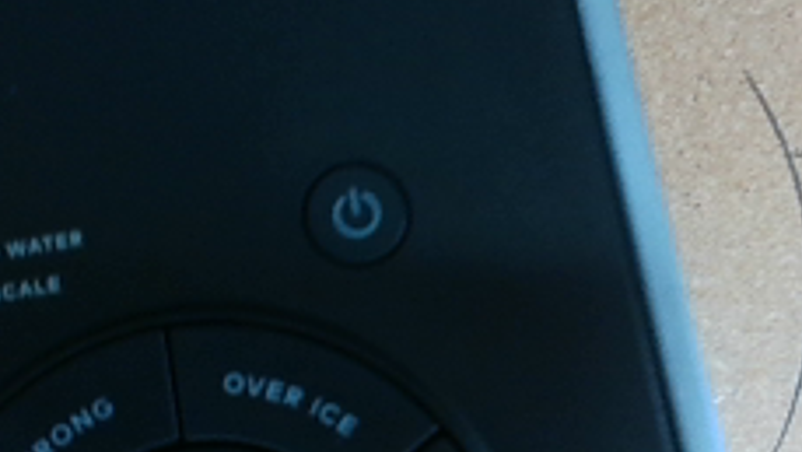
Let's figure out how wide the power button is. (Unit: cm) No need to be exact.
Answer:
1 centimeter
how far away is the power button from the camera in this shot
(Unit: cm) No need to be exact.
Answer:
12 centimeters
